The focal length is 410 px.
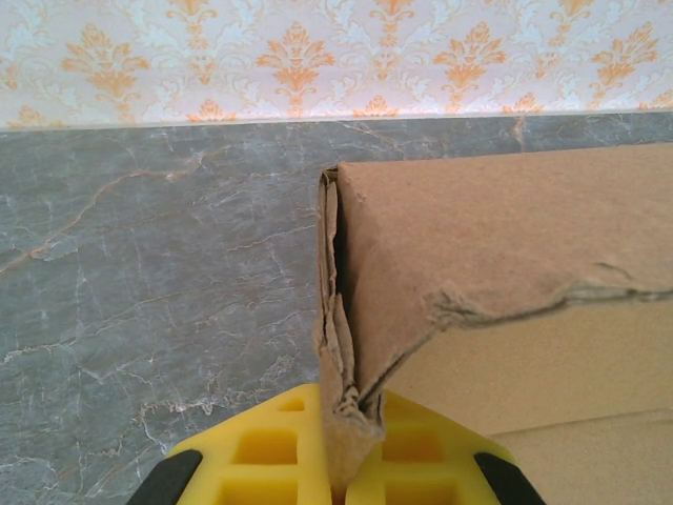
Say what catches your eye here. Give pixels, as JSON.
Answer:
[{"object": "box", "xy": [504, 233]}]

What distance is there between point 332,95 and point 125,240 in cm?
20.3

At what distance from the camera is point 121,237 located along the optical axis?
0.263 metres

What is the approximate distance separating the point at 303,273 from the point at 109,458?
13.7cm

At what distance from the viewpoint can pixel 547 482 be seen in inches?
7.57

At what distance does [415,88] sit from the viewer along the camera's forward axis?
13.97 inches

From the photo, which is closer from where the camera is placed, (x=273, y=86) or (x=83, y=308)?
(x=83, y=308)

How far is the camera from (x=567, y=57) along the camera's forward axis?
349 millimetres

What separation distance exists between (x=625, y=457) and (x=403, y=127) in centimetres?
26.0

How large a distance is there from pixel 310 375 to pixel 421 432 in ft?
0.517

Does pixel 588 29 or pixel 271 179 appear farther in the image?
pixel 588 29

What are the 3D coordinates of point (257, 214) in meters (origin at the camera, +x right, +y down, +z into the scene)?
(-0.050, -0.027, 0.280)

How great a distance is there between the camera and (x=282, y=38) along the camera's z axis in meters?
0.306

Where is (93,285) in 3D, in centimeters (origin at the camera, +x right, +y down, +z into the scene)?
(-14.1, 1.9, 24.2)

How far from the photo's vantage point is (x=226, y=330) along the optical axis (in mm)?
232

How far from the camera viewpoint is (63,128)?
12.53 inches

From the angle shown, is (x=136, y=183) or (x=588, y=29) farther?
(x=588, y=29)

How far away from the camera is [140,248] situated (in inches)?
10.18
